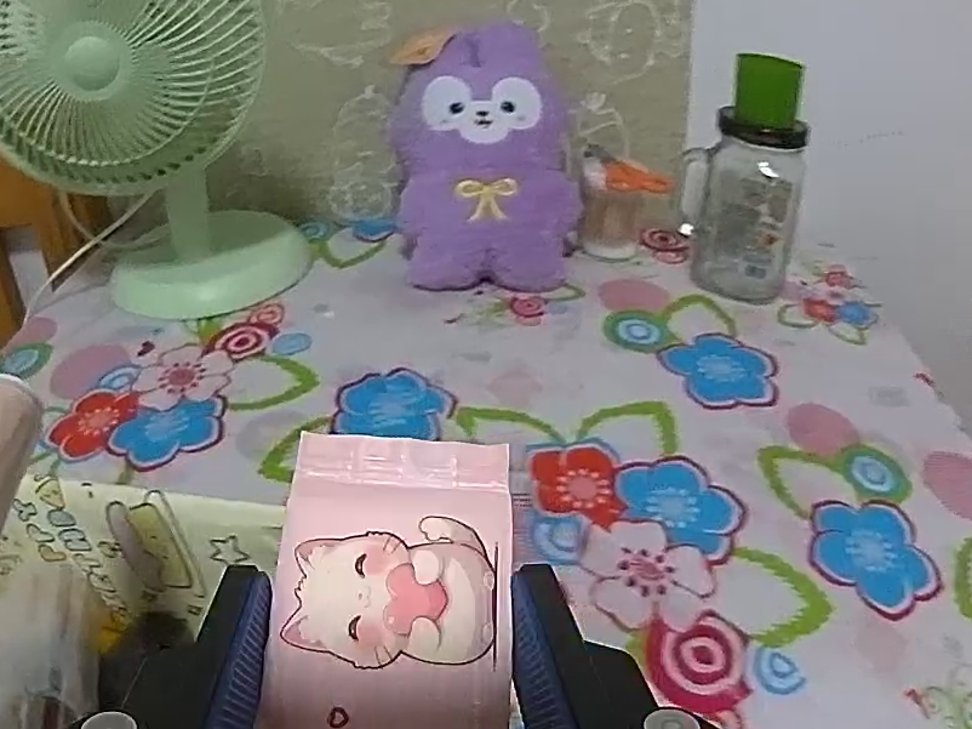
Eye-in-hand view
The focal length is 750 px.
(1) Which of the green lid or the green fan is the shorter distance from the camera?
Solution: The green fan.
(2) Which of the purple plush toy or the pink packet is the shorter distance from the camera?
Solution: The pink packet.
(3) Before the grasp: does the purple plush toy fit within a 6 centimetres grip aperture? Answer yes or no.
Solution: No.
